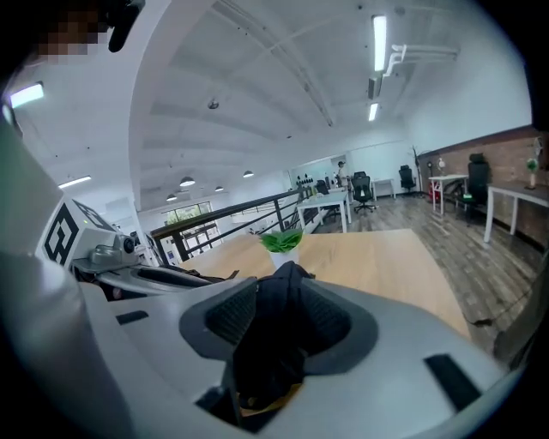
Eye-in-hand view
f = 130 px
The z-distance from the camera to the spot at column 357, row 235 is 22 inches.
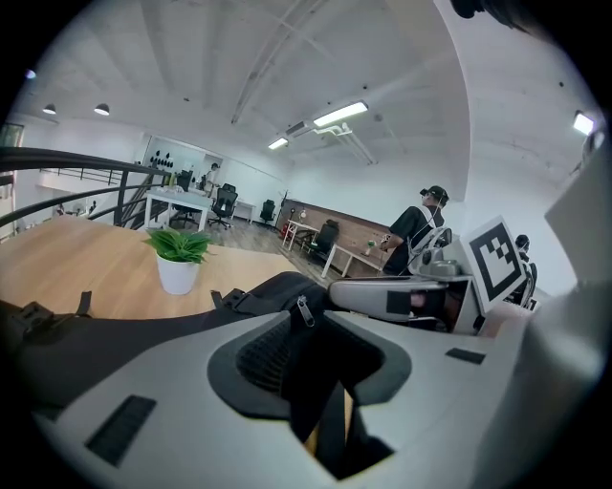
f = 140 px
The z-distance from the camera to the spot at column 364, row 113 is 78 inches.
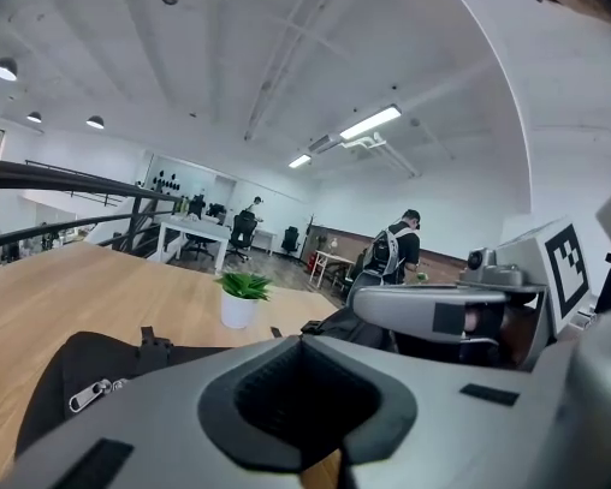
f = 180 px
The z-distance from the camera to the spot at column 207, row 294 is 21 inches.
